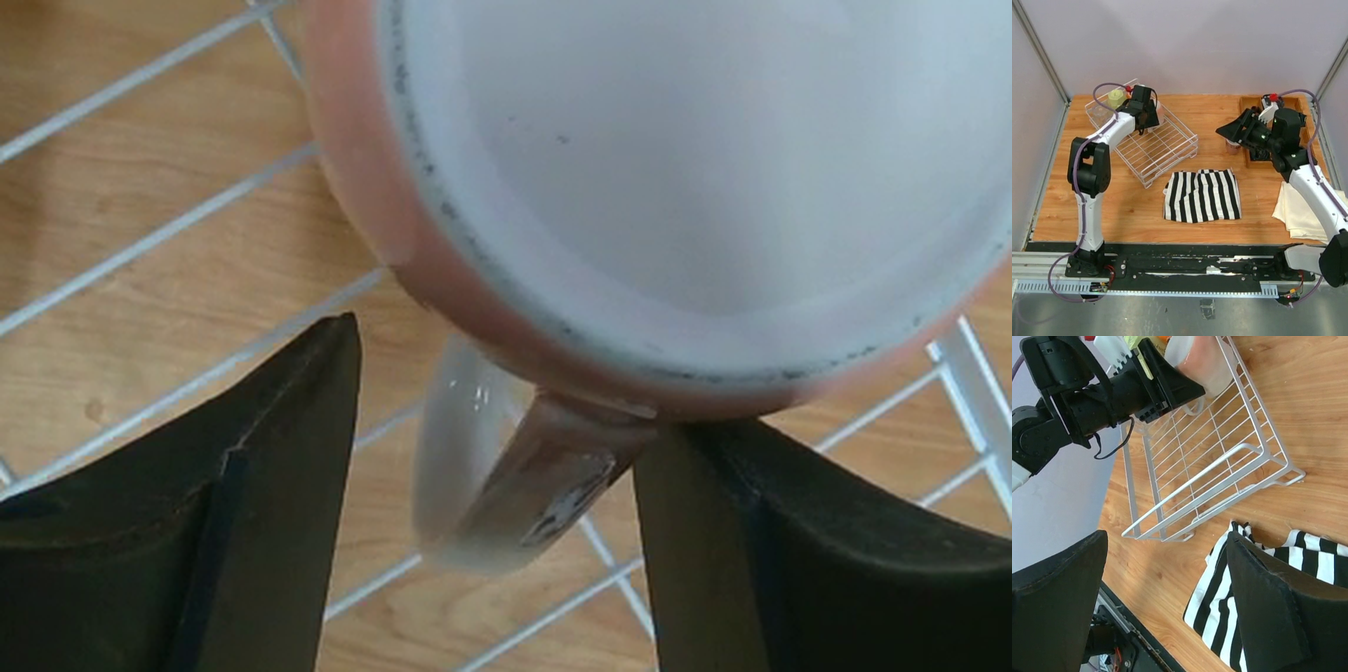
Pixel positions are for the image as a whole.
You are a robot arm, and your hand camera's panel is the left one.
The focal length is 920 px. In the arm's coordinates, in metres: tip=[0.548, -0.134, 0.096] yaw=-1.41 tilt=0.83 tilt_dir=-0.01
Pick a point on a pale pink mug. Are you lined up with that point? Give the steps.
Pale pink mug: at (716, 20)
Spot straight below the gripper: (489, 353)
Gap right in the image ≈ 0.009 m
Gap up in the image ≈ 0.043 m
Image right, in the arm's axes = (cos(yaw), sin(yaw)) = (cos(-1.41), sin(-1.41)) = (0.160, -0.987)
Image up, in the arm's axes = (-sin(yaw), cos(yaw)) = (0.987, 0.160)
Move = gap right × image right + gap up × image up = 0.009 × (0.160, -0.987) + 0.043 × (0.987, 0.160) = (0.044, -0.002) m
New position = tip + move = (0.548, -0.134) + (0.044, -0.002) = (0.592, -0.136) m
Length of the move = √(0.044² + (-0.002)²) = 0.044 m
Lined up (within 0.02 m)? 0.044 ≥ 0.02, so no
